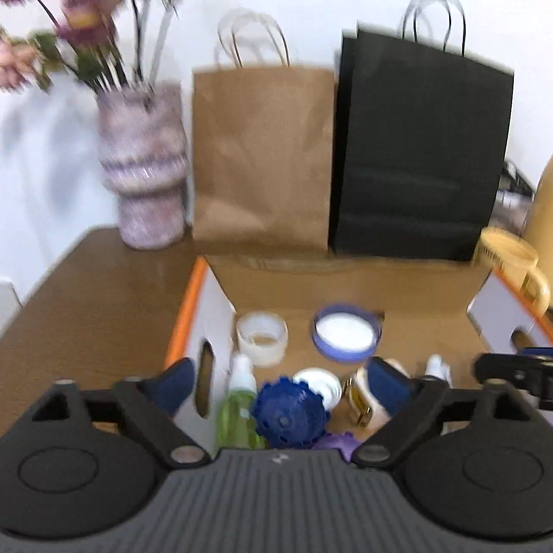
Would the purple-rimmed lid make it through a 5.3 cm-wide passage?
A) Yes
B) No
-> B
What's the distance from my viewpoint to the vase?
A) 8.2 cm
B) 13.6 cm
C) 37.2 cm
D) 22.5 cm
-> C
Is the blue ridged cap nearer the camera than the purple-rimmed lid, or is it the reverse?
A) the purple-rimmed lid
B) the blue ridged cap
-> B
Distance of the green bottle near (x=237, y=419) relative to the open cardboard box near (x=411, y=298)?
A) 14.1 cm
B) 22.5 cm
-> B
How far is the purple-rimmed lid near (x=346, y=332) from the brown bag near (x=263, y=158)?
A) 26.6 cm
B) 16.3 cm
-> A
Do you think the brown bag near (x=263, y=158) or the green bottle is closer to the camera?
A) the green bottle
B) the brown bag
-> A
